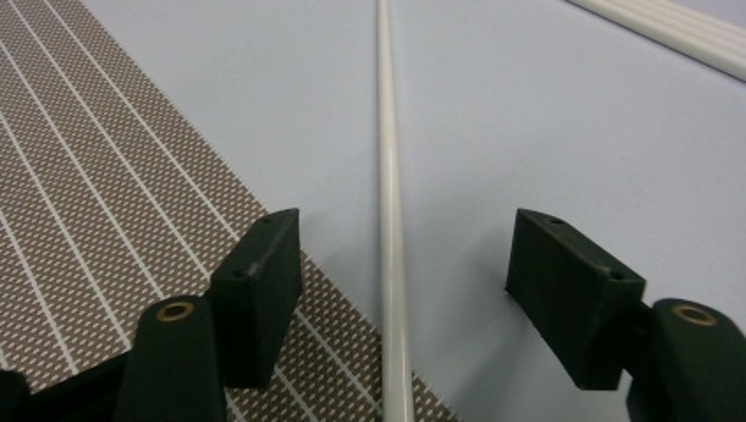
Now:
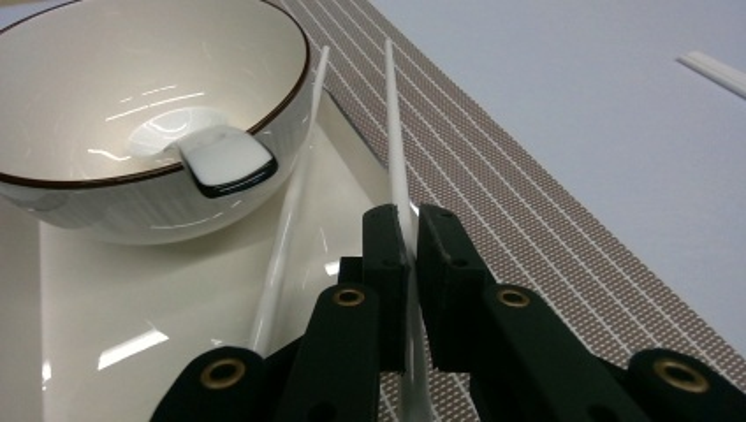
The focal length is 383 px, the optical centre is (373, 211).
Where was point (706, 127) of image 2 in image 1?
[490, 46]
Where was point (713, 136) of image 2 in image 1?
[497, 58]
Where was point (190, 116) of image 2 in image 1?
out of view
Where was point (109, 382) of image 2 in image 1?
out of view
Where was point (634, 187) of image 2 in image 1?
[371, 169]
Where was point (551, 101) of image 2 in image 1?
[274, 54]
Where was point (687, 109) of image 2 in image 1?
[467, 25]
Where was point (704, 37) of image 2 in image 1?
out of view
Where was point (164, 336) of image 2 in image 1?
out of view
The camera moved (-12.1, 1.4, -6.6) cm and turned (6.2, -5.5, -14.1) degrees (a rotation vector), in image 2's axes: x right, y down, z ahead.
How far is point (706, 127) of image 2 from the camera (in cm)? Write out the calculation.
Same point in image 1: (490, 46)
Lens distortion: small
With the camera's turn undone = (490, 46) rotated by (-6.2, 5.5, 14.1) degrees = (559, 125)
Disparity in x = 559 − 706 = -147 px
Pixels from centre = 559 − 373 = 186 px
Depth = (focal length × move right − pixels from centre × move ahead) ÷ disparity = (383 × (-12.1) − 186 × (-6.6)) ÷ (-147) = (-4634.3 − (-1227.6)) ÷ (-147) = -3406.7 ÷ (-147) = 23.2 cm
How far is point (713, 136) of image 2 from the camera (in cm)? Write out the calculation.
Same point in image 1: (497, 58)
Lens distortion: small
With the camera's turn undone = (497, 58) rotated by (-6.2, 5.5, 14.1) degrees = (563, 138)
Disparity in x = 563 − 713 = -150 px
Pixels from centre = 563 − 373 = 190 px
Depth = (focal length × move right − pixels from centre × move ahead) ÷ disparity = (383 × (-12.1) − 190 × (-6.6)) ÷ (-150) = (-4634.3 − (-1254)) ÷ (-150) = -3380.3 ÷ (-150) = 22.5 cm
